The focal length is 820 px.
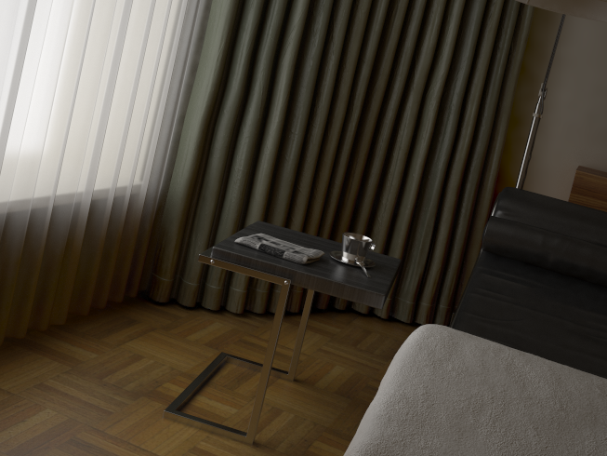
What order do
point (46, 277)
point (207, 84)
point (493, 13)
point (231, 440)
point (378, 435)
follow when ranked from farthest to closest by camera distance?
1. point (493, 13)
2. point (207, 84)
3. point (46, 277)
4. point (231, 440)
5. point (378, 435)

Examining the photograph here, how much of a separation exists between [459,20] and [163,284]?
171 cm

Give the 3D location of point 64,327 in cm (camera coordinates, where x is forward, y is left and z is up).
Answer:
(297, 83, -34)

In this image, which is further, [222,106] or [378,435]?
[222,106]

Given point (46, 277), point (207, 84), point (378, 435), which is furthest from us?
point (207, 84)

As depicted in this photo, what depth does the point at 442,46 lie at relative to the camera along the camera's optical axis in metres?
3.61

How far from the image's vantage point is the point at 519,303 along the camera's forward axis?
9.29 ft

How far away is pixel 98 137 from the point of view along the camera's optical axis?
275 centimetres

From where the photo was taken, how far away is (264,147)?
3.34m

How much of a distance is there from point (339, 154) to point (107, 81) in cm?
118

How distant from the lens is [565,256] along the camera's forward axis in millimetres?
2839

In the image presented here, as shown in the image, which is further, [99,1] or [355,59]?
[355,59]

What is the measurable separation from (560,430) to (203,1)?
2079 mm

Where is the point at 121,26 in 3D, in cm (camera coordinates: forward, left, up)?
(267, 60, 66)

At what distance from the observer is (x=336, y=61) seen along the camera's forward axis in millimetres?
3358

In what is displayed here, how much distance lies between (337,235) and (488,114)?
0.90 m

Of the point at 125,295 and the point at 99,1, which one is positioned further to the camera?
the point at 125,295

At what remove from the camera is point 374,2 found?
342 cm

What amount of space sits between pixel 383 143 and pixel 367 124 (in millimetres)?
128

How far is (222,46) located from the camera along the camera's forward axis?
124 inches

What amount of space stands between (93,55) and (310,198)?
1245 millimetres

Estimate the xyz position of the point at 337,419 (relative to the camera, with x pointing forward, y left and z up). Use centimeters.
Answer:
(275, -11, -61)

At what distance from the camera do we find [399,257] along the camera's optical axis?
3.79 m
